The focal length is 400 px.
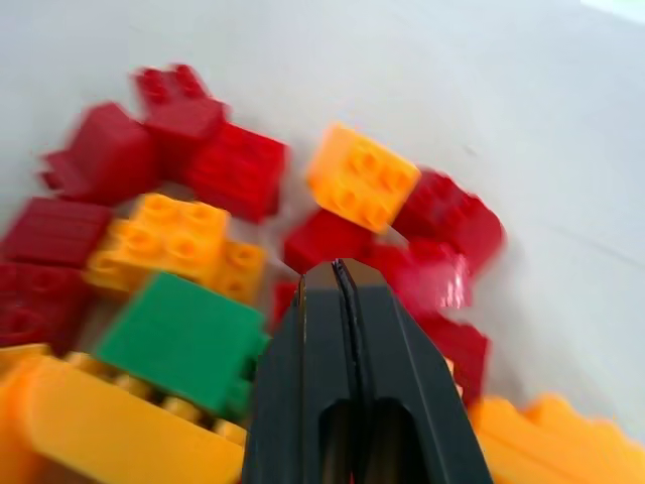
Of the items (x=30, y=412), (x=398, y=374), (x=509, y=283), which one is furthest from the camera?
(x=509, y=283)

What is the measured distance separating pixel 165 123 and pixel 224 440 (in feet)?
0.39

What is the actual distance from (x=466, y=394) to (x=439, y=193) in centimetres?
7.9

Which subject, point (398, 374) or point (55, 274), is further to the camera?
point (55, 274)

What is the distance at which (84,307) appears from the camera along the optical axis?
0.13 m

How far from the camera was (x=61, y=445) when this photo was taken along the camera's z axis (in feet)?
0.27

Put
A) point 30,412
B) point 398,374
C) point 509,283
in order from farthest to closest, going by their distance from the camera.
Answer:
point 509,283 → point 30,412 → point 398,374

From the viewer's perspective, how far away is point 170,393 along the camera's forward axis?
9.7 cm

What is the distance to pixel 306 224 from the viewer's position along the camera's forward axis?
150mm

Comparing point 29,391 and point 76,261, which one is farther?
point 76,261

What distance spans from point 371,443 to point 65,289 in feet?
0.34

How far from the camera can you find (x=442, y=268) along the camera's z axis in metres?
0.14

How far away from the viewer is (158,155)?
16.2 centimetres

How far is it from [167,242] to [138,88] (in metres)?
0.09

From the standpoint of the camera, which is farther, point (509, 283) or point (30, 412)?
point (509, 283)

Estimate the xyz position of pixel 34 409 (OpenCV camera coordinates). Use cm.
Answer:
(-6.1, 3.6, 8.5)

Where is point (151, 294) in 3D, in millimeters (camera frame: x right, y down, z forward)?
(-47, 15, 112)

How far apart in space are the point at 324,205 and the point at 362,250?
2.2cm

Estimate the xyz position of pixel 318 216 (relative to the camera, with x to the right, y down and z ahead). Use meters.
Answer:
(0.001, -0.010, 0.152)

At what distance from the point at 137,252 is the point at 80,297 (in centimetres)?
2.4

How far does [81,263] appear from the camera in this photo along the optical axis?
125 mm

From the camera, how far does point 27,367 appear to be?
9.2 cm

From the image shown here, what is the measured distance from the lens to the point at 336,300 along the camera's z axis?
71mm
